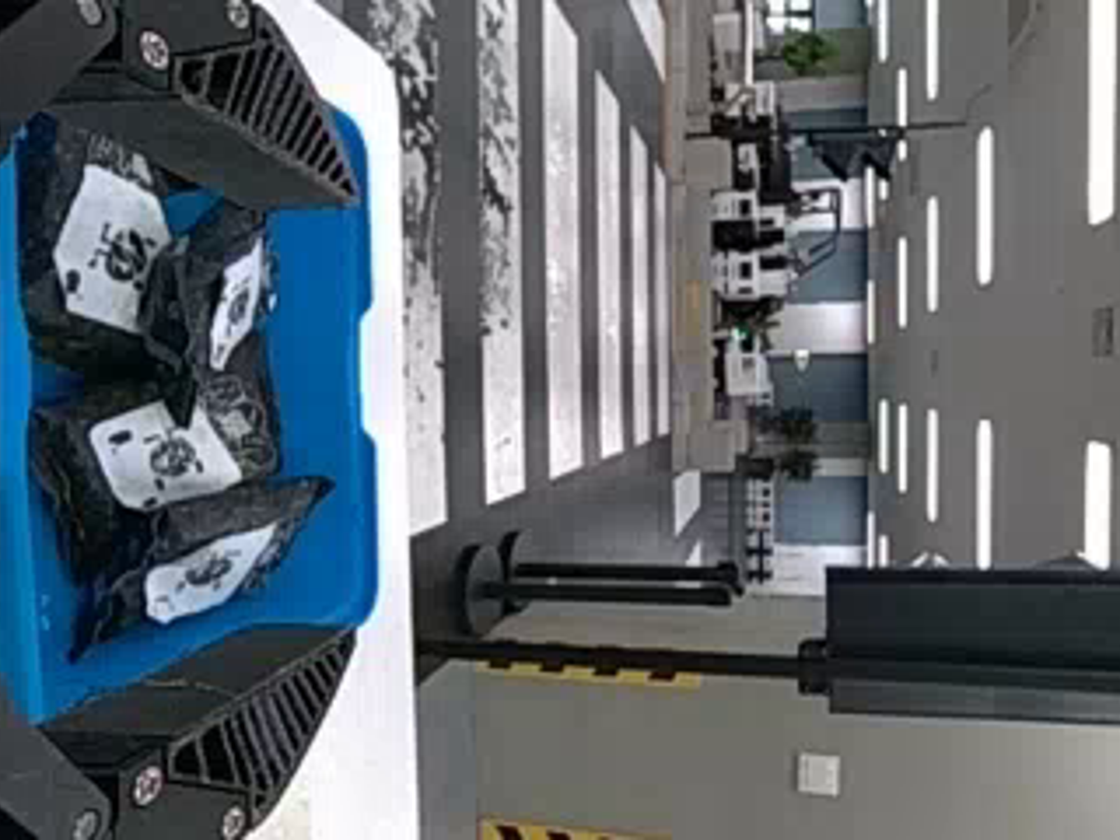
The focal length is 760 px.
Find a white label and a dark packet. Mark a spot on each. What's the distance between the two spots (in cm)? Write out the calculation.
White label: pixel (113, 239), depth: about 34.5 cm
Dark packet: pixel (218, 537), depth: about 37.5 cm
Offset in the image plane: about 14.5 cm
Depth offset = 37.5 - 34.5 = 3.0 cm
Total distance = sqrt(offset in the image plane^2 + depth offset^2) = sqrt(14.5^2 + 3.0^2) = 14.8 cm
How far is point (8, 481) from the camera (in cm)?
26.9
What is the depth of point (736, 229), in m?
9.11
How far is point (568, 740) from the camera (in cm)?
256.7
